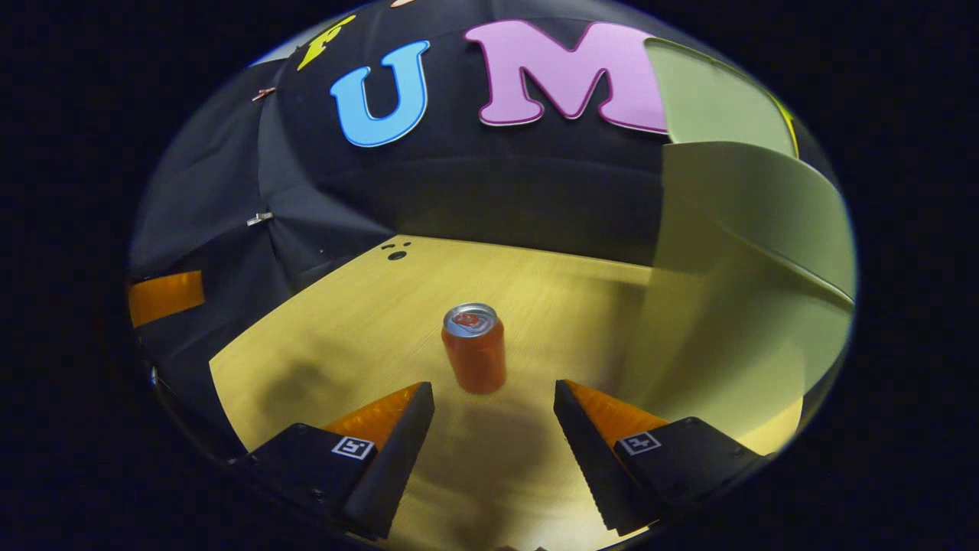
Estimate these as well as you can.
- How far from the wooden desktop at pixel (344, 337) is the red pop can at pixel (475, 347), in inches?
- 11.4 in
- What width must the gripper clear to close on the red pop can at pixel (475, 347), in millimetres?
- 55 mm
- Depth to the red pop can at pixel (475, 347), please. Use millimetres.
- 215 mm
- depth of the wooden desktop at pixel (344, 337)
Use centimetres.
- 37.1 cm
